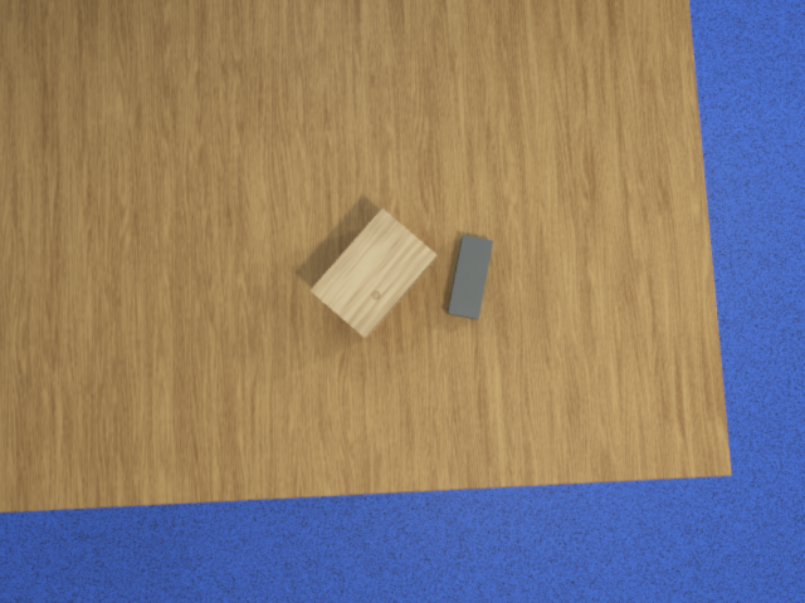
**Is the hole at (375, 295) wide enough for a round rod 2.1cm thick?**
No

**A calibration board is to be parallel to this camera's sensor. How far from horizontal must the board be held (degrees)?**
4 degrees

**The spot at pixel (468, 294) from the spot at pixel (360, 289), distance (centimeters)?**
14.9cm

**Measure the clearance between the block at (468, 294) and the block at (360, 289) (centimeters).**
3.1cm

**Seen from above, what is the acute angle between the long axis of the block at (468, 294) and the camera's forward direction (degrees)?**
12 degrees

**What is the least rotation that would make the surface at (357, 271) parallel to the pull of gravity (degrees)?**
90 degrees

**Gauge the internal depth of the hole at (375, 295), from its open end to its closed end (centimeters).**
0.4cm

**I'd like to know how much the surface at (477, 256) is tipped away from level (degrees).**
0 degrees

